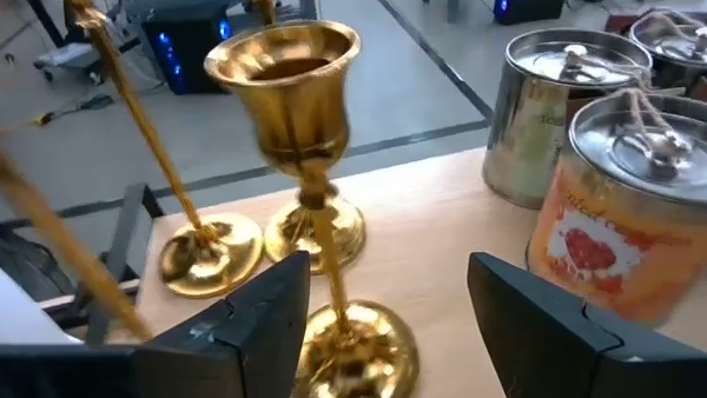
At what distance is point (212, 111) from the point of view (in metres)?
2.641

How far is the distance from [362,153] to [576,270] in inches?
75.00

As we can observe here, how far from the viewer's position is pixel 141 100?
9.406ft

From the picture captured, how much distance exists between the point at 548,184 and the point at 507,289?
0.608 feet

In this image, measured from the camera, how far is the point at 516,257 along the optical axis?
0.235m

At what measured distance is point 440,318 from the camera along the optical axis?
0.686 ft

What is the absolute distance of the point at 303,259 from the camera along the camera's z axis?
0.098 m

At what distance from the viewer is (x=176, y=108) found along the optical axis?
272.1 cm

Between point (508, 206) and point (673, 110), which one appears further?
point (508, 206)

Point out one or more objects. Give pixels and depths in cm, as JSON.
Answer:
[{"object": "tins", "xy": [634, 204], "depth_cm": 14.8}]

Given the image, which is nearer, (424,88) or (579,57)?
(579,57)

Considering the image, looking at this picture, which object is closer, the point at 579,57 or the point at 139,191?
the point at 579,57

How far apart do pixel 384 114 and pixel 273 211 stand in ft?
7.022

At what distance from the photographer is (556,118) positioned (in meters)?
0.216

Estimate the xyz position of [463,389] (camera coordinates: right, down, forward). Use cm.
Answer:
(5.3, 9.2, 18.1)

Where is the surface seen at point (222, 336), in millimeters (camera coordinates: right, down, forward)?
(-21, 22, 60)

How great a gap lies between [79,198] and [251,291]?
2.447 meters

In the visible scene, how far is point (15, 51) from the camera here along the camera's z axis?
3734 mm
